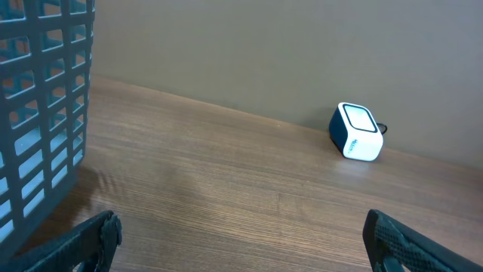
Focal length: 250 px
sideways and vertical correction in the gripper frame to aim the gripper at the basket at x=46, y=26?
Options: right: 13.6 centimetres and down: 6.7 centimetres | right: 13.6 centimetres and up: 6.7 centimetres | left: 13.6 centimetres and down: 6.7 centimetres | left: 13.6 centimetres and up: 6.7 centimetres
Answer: left: 13.6 centimetres and up: 6.7 centimetres
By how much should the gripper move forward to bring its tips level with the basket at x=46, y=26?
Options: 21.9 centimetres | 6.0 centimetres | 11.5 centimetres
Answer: 11.5 centimetres
